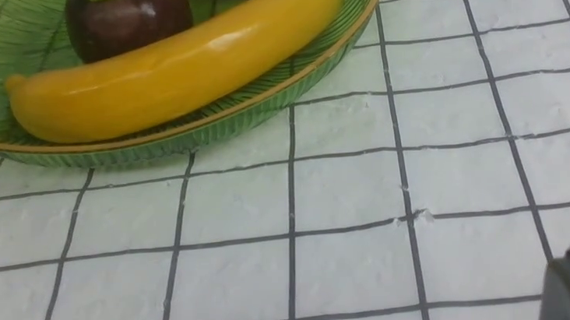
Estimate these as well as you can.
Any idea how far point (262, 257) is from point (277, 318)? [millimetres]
approx. 29 mm
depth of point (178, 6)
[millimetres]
approx. 350 mm
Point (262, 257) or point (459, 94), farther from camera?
point (459, 94)
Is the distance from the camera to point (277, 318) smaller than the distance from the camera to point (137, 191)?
yes
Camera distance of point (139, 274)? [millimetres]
approx. 287 mm
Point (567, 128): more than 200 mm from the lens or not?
yes
